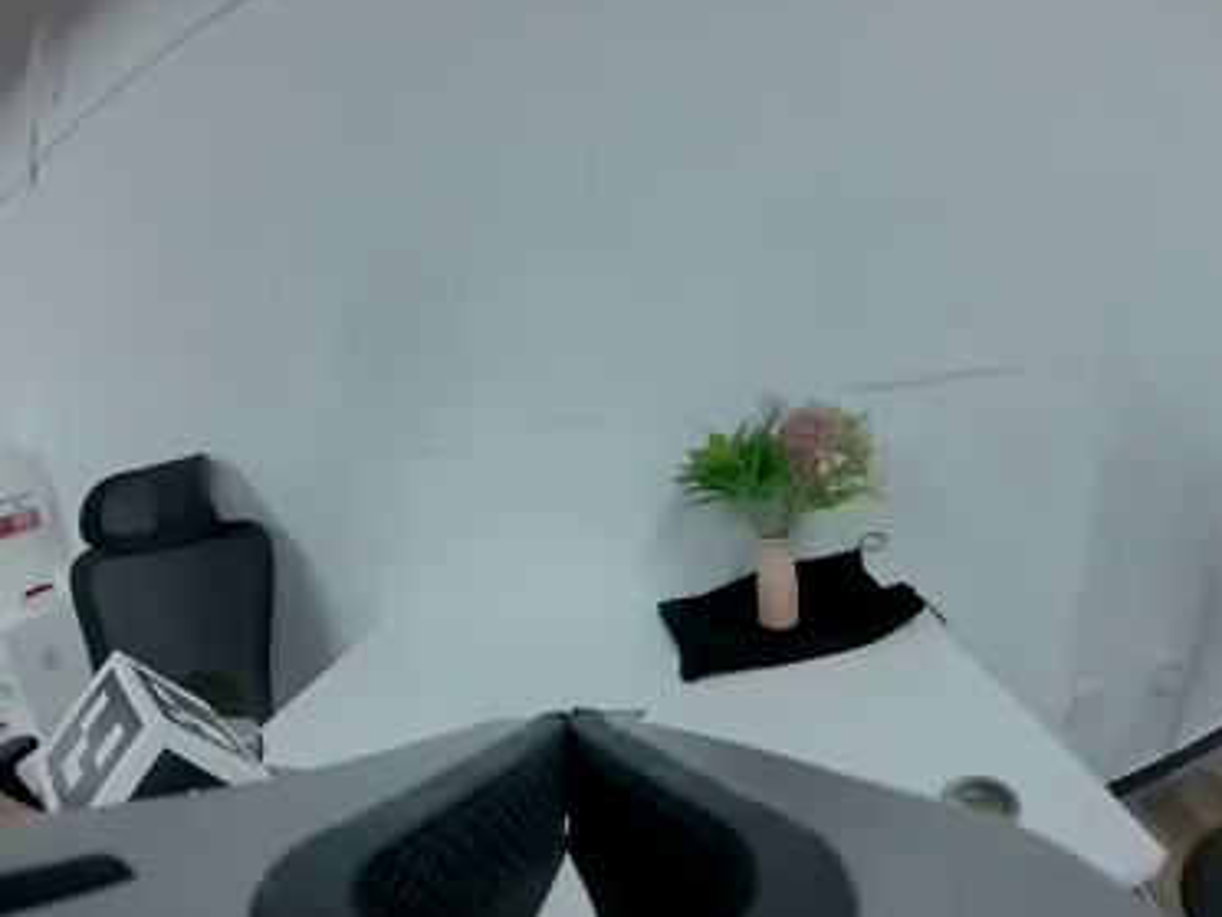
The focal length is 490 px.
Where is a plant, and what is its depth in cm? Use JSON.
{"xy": [809, 458], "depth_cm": 57.3}
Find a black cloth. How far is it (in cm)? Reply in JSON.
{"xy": [845, 609], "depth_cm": 62.6}
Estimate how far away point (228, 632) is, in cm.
81.6
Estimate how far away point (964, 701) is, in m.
0.40
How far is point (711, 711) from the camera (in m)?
0.50
